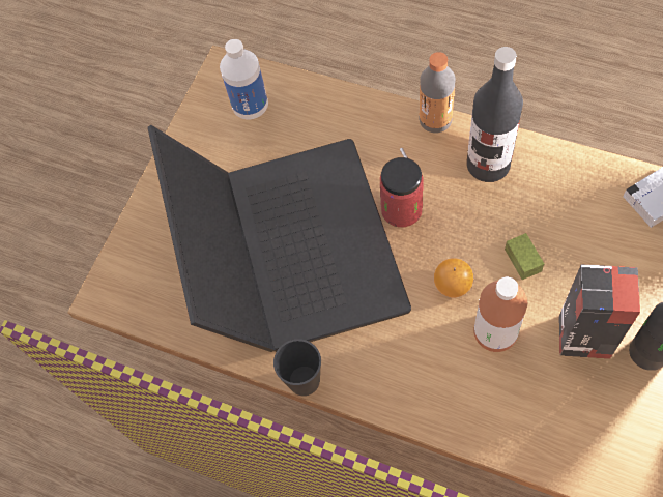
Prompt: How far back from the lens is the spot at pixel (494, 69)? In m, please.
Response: 1.28

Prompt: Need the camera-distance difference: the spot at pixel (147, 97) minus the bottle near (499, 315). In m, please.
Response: 1.23

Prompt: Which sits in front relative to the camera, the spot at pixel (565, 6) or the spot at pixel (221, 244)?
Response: spot at pixel (221, 244)

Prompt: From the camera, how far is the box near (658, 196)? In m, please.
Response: 1.45

